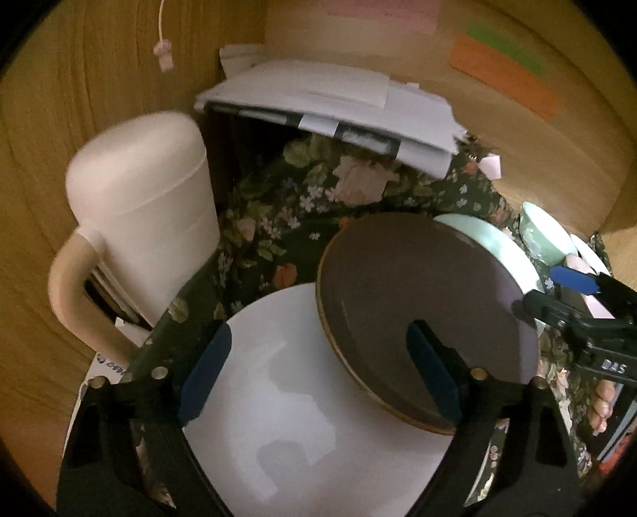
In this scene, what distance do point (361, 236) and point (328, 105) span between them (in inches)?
4.04

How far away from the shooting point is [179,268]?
111 mm

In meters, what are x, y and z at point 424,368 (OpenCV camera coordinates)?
(0.045, 0.047, 0.089)

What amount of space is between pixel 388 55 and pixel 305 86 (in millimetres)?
179

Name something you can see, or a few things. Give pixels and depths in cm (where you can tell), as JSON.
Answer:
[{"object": "brown plate", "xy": [418, 294]}, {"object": "cream jug", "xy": [143, 222], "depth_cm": 8.3}, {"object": "glossy white plate", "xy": [302, 417], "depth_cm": 12.6}]

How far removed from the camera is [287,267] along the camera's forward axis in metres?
0.212

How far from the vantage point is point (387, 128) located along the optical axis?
137 mm

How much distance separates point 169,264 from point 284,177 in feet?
0.450

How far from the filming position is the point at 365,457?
0.109 m

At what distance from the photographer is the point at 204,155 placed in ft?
0.346

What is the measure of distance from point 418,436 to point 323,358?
87 mm

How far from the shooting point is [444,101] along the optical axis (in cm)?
19.0

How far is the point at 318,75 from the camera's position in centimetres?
18.5

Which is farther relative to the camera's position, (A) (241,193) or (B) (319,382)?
(A) (241,193)

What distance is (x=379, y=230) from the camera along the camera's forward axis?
0.202m

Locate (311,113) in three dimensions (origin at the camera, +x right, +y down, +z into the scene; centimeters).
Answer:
(-0.5, -9.6, 14.4)

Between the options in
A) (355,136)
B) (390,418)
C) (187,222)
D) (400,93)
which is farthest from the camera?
(400,93)

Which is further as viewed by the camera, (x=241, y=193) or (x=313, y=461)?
(x=241, y=193)
